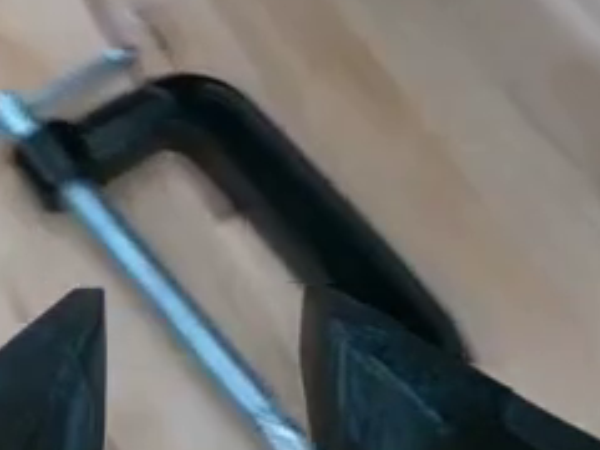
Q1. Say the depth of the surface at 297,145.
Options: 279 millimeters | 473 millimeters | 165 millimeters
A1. 279 millimeters

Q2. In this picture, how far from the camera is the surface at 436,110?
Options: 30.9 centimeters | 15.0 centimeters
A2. 30.9 centimeters

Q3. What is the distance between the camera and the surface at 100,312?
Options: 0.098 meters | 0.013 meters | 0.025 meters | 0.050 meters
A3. 0.098 meters

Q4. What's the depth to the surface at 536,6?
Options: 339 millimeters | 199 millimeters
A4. 339 millimeters

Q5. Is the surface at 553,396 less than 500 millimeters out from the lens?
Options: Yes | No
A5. Yes

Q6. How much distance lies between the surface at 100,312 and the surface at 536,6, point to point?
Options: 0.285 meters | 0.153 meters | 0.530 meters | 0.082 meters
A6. 0.285 meters

